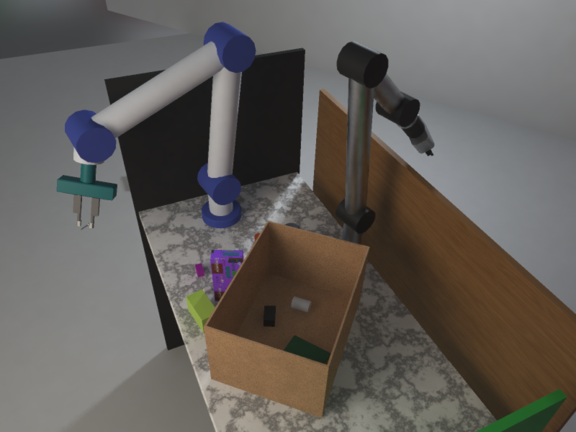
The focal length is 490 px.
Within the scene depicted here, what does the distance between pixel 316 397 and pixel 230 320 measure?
30.0 centimetres

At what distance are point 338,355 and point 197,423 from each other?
43.91 inches

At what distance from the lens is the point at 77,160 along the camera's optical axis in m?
1.37

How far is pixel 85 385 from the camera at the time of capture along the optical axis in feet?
7.16

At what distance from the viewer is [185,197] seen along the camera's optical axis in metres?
1.83

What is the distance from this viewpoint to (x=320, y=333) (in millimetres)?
1393

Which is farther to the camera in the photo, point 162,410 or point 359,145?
point 162,410

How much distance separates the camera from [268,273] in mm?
1560

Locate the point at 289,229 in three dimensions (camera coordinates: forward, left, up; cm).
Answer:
(140.8, -0.5, -3.8)

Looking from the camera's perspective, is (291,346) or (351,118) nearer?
(351,118)

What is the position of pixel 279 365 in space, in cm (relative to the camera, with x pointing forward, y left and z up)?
(112.5, 1.9, -34.1)

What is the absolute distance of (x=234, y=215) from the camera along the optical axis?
5.652 feet

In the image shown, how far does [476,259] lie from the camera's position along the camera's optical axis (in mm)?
1262

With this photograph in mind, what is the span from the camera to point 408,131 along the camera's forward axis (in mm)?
1434

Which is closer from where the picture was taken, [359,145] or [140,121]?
[359,145]

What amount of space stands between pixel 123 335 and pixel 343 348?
1450 mm

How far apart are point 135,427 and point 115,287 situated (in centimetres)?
80.8
